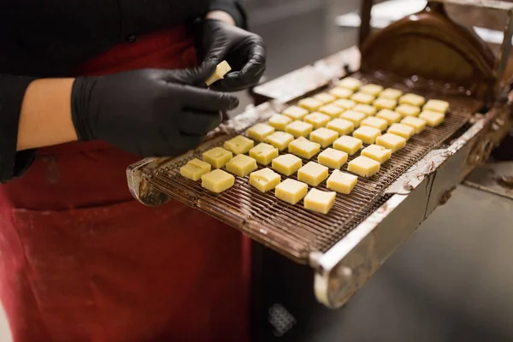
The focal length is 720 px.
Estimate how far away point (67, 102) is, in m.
0.734
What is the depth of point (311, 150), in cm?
84.9
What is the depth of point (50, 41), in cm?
76.7
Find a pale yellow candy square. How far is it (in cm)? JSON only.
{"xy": [217, 180], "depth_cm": 76.9}
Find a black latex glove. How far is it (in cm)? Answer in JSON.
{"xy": [149, 109], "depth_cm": 72.5}
